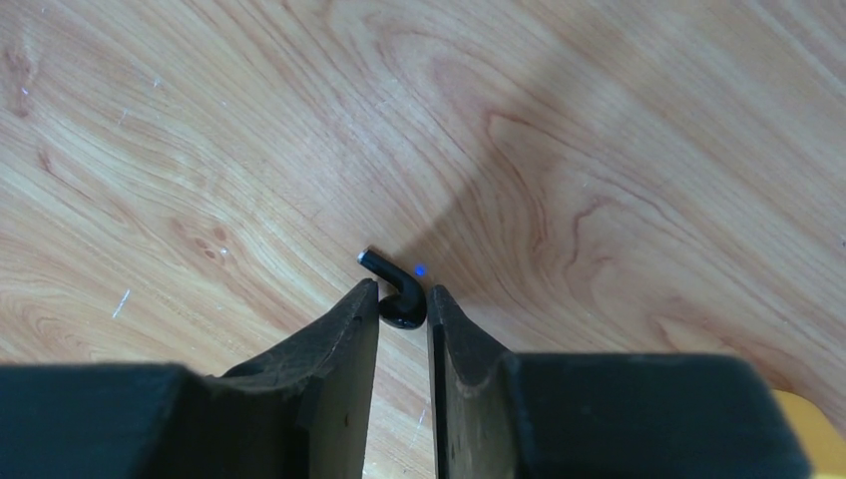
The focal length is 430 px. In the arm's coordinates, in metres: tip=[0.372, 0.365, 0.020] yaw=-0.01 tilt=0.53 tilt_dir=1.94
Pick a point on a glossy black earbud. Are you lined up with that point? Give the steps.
Glossy black earbud: at (403, 304)
Spot straight below the gripper: (401, 288)
Error right in the picture ≈ 0.001 m
Error up in the picture ≈ -0.005 m
Picture right, in the arm's axes = (cos(yaw), sin(yaw)) = (cos(-0.01), sin(-0.01)) = (1.000, -0.010)
Picture up, in the arm's axes = (-sin(yaw), cos(yaw)) = (0.010, 1.000)
Move = error right × picture right + error up × picture up = 0.001 × (1.000, -0.010) + (-0.005) × (0.010, 1.000) = (0.001, -0.005) m
New position = tip + move = (0.372, 0.365) + (0.001, -0.005) = (0.373, 0.360) m
Distance to move = √(0.001² + (-0.005)²) = 0.005 m
Lined up (within 0.02 m)? 0.005 < 0.02, so yes
